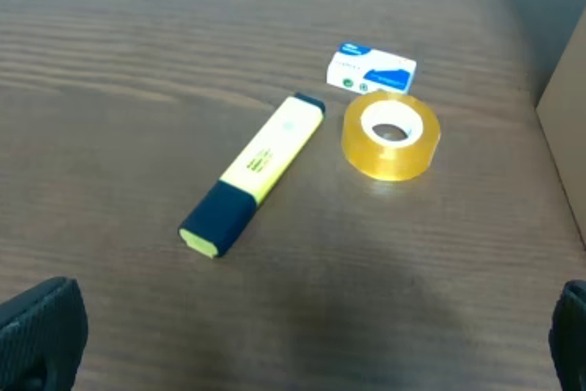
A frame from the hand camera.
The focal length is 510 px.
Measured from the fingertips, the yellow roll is 7.5 inches away.
